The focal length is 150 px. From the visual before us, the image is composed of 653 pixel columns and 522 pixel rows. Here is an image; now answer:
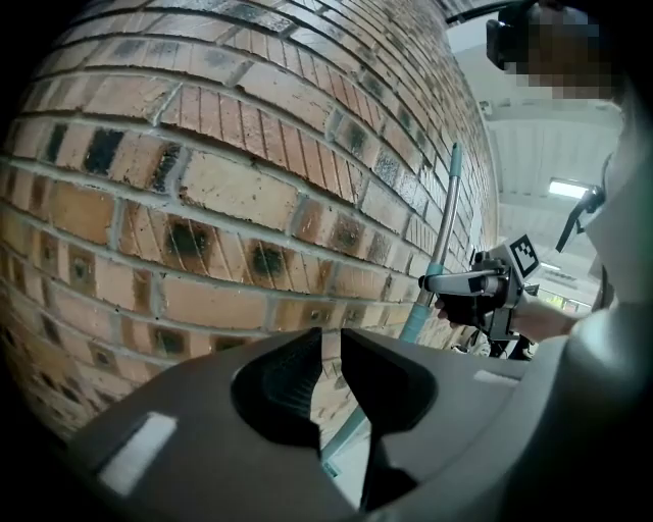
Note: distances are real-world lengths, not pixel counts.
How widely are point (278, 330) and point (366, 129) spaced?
0.30m

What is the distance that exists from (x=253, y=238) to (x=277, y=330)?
11.9cm

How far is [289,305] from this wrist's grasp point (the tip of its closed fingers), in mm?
90

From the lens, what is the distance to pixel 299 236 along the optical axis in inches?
6.58

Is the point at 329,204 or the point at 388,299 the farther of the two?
the point at 388,299

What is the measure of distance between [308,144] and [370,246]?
6.30 inches

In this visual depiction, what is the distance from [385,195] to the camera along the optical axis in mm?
220

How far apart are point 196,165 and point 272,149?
0.243ft

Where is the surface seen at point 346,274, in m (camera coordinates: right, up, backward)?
(0.026, -0.025, -0.215)

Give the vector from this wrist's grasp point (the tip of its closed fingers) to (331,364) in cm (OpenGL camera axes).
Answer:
(-0.2, -14.5, -14.1)

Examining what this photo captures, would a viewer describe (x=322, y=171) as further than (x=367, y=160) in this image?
No

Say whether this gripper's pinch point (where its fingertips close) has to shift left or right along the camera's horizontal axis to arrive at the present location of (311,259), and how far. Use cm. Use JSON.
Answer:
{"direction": "left", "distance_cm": 2.7}

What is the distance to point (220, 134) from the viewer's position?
10.2 cm

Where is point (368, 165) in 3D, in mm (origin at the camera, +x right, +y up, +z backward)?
(57, 128, -191)

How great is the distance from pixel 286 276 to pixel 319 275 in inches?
1.72

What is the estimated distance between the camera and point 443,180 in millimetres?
318

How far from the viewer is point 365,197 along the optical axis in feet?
0.66

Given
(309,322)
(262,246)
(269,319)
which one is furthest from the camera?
(309,322)

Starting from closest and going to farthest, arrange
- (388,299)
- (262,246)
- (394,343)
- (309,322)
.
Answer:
(394,343), (262,246), (309,322), (388,299)

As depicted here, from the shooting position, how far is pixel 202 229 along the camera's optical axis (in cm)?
11.7

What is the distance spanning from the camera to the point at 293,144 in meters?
0.14

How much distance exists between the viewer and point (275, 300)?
170 millimetres

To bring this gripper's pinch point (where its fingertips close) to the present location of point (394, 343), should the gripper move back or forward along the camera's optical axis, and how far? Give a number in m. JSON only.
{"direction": "back", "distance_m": 0.040}

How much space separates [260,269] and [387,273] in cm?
21.0

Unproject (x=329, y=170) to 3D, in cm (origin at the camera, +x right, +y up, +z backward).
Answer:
(0.1, 10.1, -16.6)

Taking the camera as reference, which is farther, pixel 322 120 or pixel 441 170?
pixel 441 170

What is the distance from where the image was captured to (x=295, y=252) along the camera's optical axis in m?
0.17
